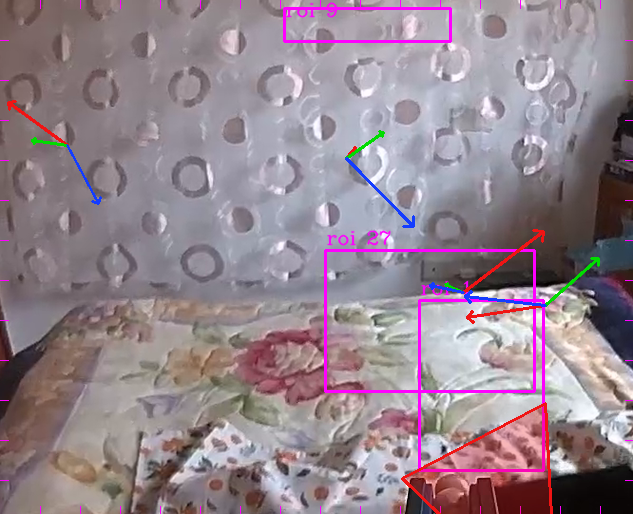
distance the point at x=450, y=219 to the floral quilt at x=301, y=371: 4 feet
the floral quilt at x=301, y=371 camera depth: 4 feet
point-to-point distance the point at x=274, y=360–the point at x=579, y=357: 2 feet
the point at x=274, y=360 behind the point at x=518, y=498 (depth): 3 feet
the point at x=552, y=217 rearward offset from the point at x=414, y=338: 3 feet
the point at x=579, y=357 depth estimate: 4 feet
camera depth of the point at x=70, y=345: 4 feet
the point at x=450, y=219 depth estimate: 7 feet
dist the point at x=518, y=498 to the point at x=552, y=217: 7 feet
